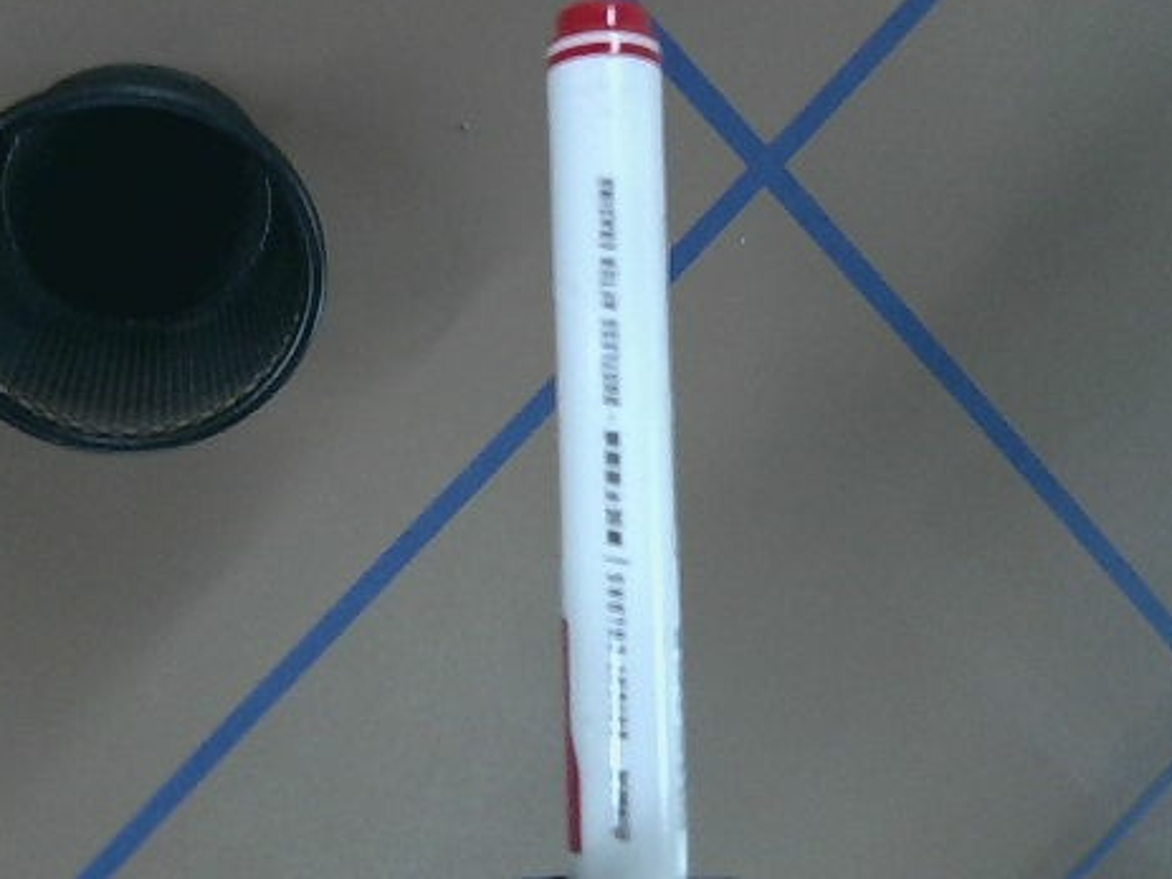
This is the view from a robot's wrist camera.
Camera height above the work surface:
0.38 m
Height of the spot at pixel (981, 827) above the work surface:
0.00 m
